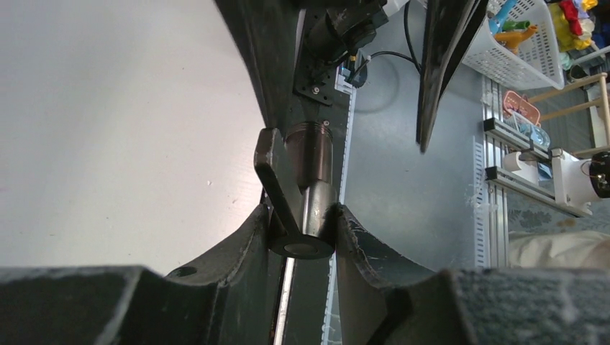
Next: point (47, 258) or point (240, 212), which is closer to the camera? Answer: Point (47, 258)
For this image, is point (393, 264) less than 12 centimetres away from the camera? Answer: Yes
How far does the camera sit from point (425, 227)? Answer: 56.6 centimetres
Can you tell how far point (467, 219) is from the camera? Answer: 63.4 centimetres
